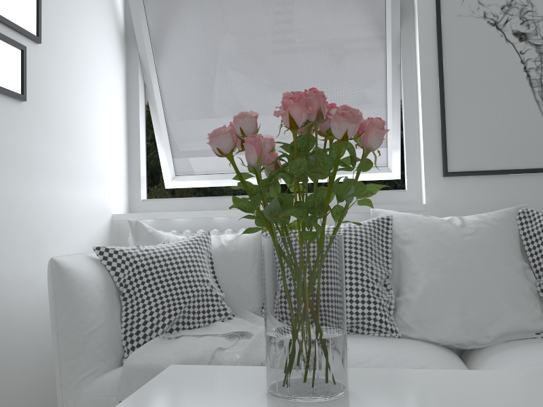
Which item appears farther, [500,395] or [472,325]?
[472,325]

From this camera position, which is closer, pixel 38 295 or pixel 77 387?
pixel 77 387

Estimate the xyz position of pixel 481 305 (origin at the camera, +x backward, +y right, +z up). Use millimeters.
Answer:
(-2043, 695, -338)

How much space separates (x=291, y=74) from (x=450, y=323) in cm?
153

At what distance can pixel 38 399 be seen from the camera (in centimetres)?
210

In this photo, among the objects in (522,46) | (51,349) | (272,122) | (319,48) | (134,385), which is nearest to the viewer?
(134,385)

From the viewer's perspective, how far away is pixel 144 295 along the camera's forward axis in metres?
2.01

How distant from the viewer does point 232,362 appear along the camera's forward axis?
171 centimetres

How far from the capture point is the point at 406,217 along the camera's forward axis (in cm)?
233

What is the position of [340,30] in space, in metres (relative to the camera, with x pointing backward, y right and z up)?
(-2.91, 0.33, 0.83)

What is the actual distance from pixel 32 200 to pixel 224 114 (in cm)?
131

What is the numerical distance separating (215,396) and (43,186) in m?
1.32

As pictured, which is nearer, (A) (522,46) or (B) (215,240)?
(B) (215,240)

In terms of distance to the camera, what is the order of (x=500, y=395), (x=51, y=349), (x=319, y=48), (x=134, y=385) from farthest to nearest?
1. (x=319, y=48)
2. (x=51, y=349)
3. (x=134, y=385)
4. (x=500, y=395)

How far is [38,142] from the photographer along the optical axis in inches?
84.9

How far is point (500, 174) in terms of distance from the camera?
262 cm

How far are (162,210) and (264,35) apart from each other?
1.00m

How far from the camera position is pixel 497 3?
8.69 ft

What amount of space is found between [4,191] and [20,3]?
26.2 inches

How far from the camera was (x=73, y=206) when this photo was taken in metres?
2.41

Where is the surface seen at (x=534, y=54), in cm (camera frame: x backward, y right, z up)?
(-262, 112, 64)

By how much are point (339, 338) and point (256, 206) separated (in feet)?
0.98

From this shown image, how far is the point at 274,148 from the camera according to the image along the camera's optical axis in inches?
52.7
